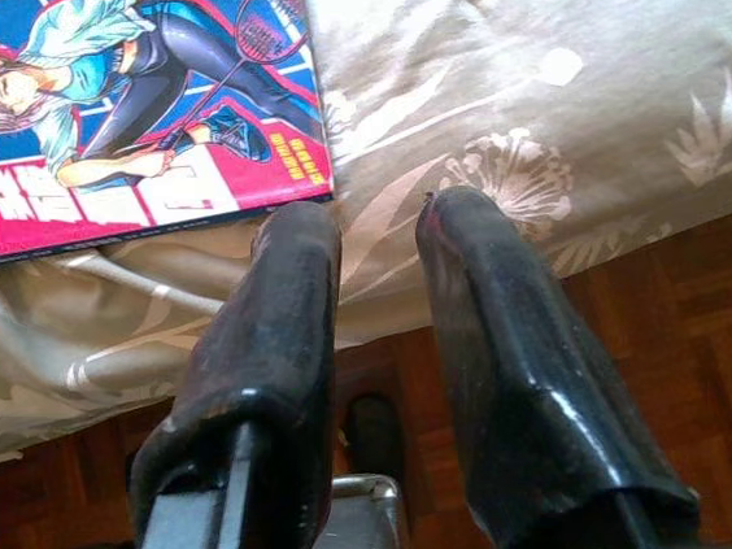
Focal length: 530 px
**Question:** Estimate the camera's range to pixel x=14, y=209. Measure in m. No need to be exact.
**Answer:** Around 0.26 m

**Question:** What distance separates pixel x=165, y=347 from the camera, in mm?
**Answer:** Around 280 mm

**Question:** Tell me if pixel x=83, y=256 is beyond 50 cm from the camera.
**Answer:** No

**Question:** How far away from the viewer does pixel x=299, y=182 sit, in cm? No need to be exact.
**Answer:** Around 26 cm

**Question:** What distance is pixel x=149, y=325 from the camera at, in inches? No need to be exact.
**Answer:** Around 11 in

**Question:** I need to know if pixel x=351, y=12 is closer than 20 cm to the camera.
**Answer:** No

